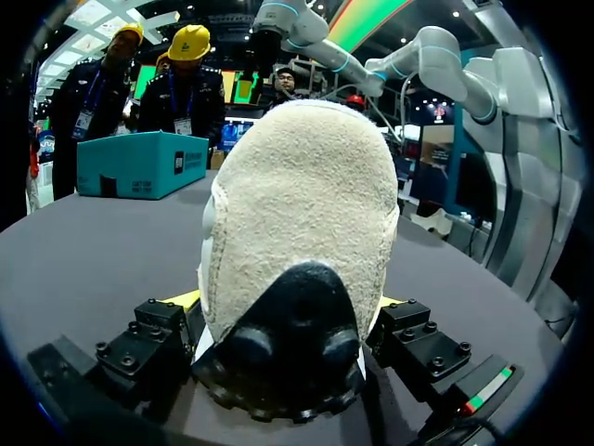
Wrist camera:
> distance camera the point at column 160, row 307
Approximately 6.4 cm
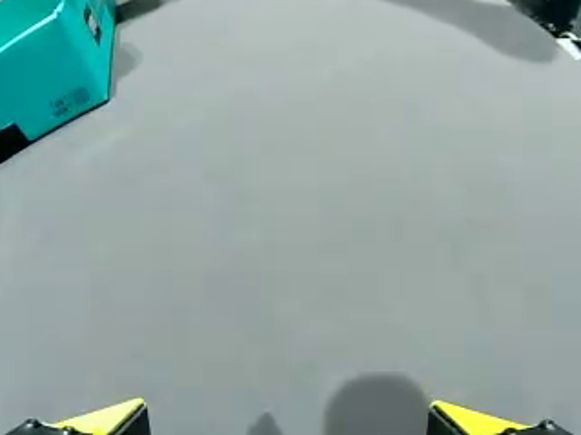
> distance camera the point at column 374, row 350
Approximately 24.4 cm
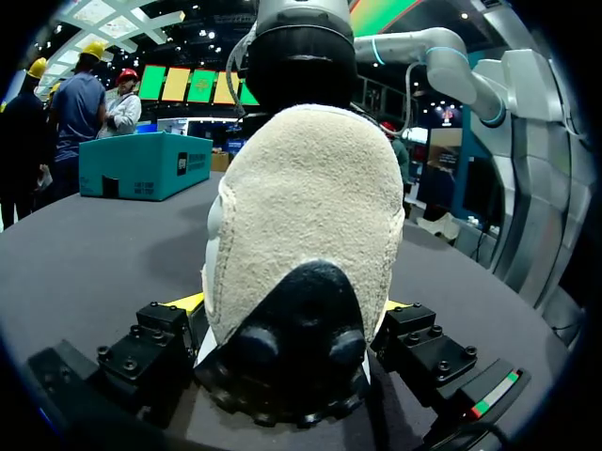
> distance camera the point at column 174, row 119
Approximately 386.2 cm
